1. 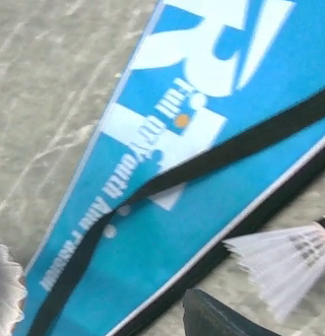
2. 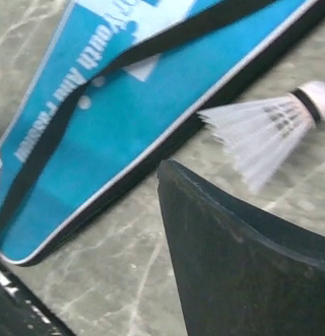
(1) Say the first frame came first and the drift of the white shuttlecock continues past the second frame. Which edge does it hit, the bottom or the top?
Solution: the top
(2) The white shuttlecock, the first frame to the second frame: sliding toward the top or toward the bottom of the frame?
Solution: toward the top
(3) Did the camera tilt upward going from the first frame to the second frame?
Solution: no
